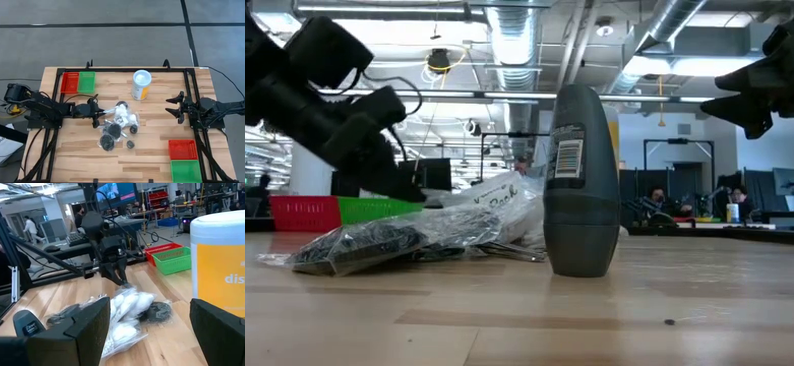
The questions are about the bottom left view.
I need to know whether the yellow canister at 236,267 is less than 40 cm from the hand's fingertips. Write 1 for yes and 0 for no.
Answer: 1
